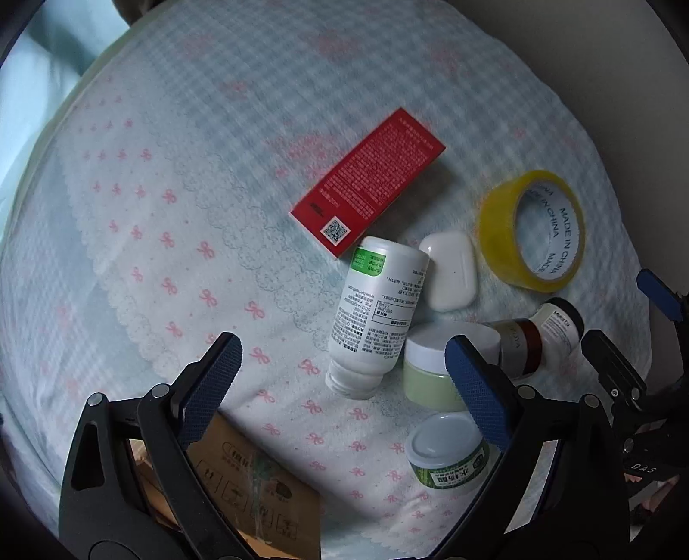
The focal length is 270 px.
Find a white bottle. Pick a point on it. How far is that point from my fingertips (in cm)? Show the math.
Where the fingertips would meet: at (344, 334), depth ≈ 13.1 cm
White bottle: at (375, 310), depth ≈ 15.6 cm
Ahead = object depth - fingertip depth = 15.6 - 13.1 = 2.5 cm
Right of the fingertips ≈ 1.8 cm
Down from the fingertips ≈ -0.8 cm
Total distance = √(ahead² + right² + down²) = √(2.5² + 1.8² + (-0.8)²) = 3.2 cm
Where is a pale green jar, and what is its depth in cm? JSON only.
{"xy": [431, 371], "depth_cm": 14.6}
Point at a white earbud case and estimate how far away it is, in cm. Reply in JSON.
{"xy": [450, 272], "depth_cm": 17.5}
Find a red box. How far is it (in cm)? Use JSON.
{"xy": [368, 183], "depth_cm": 15.0}
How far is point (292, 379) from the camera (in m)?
0.193
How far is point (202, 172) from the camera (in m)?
0.183
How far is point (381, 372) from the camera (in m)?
0.164
